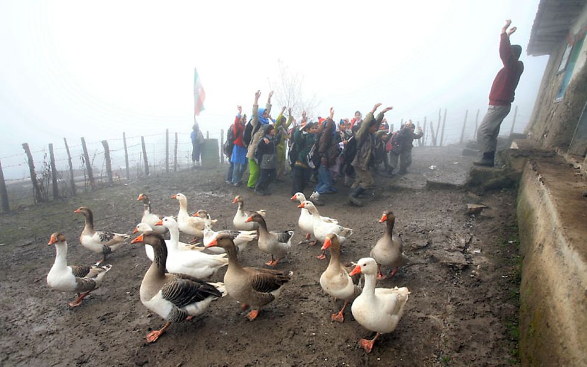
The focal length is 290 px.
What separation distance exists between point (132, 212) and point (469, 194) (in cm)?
872

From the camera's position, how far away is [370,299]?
3227 millimetres

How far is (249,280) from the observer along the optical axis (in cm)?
383

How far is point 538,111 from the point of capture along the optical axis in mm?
11055

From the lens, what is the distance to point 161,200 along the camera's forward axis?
9.20 m

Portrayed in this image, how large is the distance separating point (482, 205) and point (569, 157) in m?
1.70

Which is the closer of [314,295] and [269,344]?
[269,344]

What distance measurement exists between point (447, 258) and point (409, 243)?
916mm

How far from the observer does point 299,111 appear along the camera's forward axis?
794 inches

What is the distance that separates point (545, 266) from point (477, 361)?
1.17m

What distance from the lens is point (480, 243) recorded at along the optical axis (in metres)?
4.93

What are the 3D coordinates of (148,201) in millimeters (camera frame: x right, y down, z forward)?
(-3237, 411, 6574)

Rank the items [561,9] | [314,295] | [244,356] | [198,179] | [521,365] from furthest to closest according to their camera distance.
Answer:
[198,179] > [561,9] > [314,295] > [244,356] > [521,365]

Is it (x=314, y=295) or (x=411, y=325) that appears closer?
(x=411, y=325)

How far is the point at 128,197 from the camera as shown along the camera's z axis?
9.55 metres

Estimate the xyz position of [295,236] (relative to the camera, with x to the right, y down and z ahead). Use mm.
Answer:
(47, 1175, 6559)

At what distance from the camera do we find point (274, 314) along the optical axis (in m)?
4.04

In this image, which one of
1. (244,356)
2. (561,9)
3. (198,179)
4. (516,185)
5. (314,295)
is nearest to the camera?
(244,356)

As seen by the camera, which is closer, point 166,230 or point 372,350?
point 372,350

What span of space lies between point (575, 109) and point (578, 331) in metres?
6.21

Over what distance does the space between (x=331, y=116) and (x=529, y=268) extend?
600 cm

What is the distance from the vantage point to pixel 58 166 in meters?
25.0

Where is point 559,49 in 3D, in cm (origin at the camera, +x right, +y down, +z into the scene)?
(917, -462, 1015)
